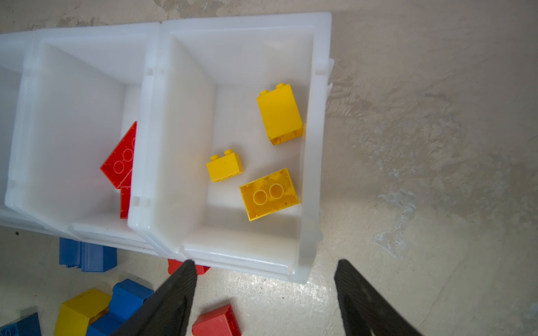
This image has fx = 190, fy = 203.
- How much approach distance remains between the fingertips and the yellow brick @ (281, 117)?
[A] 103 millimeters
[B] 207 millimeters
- [A]
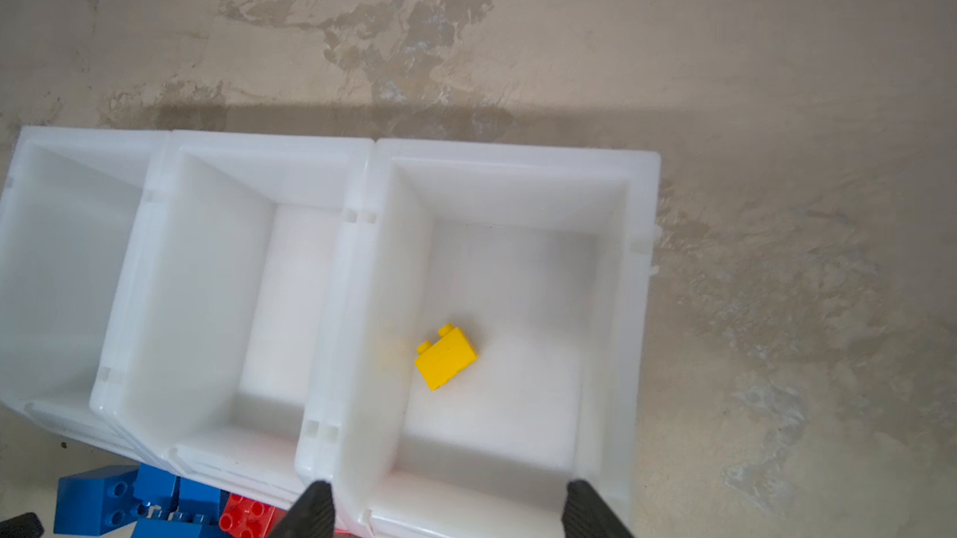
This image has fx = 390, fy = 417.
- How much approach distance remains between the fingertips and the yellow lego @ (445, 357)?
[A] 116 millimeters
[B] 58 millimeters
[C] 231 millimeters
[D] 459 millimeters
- [A]
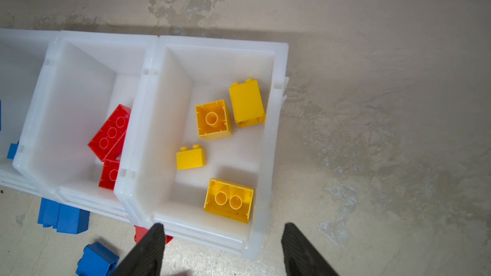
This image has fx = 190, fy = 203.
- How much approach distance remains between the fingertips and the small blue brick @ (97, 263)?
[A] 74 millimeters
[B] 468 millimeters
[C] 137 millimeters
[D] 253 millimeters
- [A]
